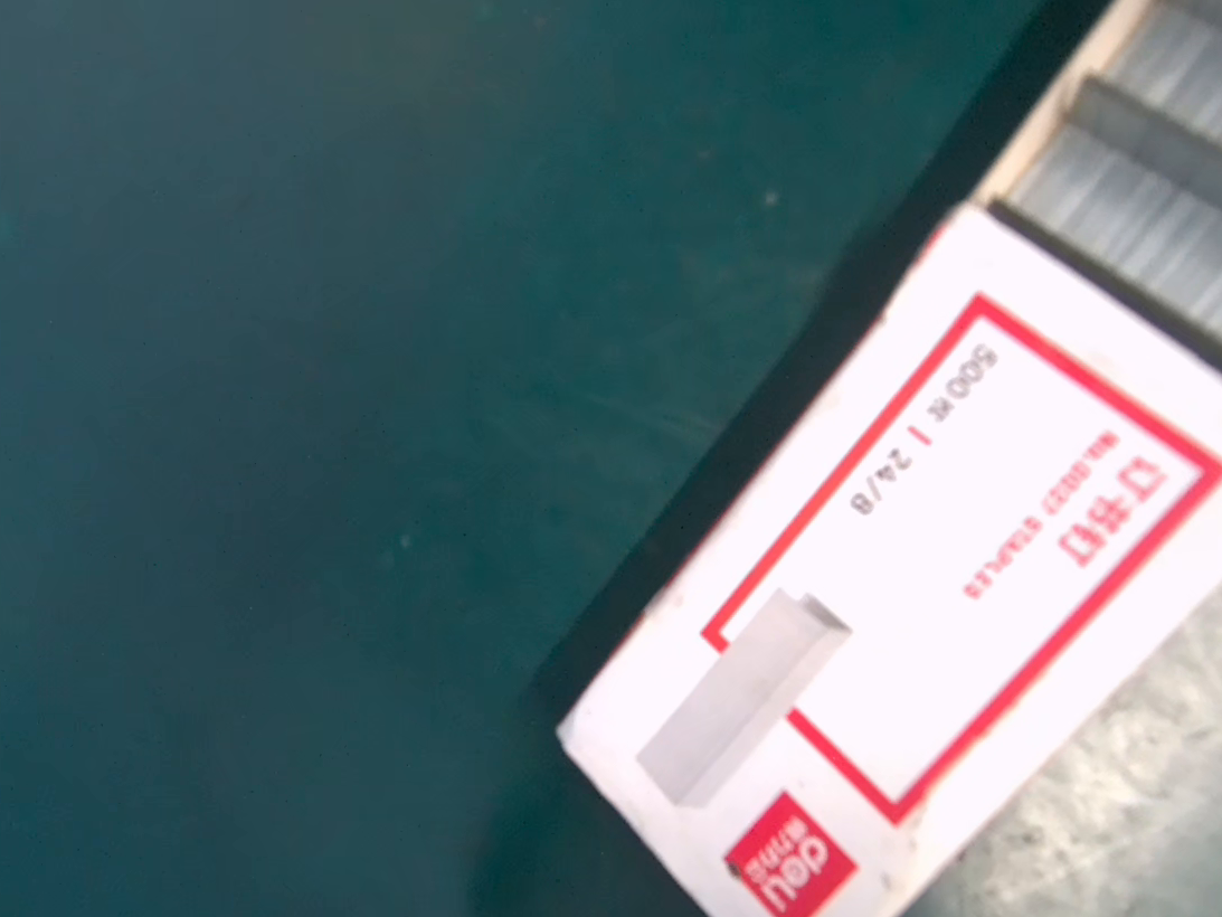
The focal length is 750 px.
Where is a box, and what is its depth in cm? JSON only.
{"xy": [1023, 482], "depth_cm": 7.3}
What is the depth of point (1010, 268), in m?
0.072
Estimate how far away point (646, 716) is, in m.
0.085
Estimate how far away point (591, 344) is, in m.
0.097
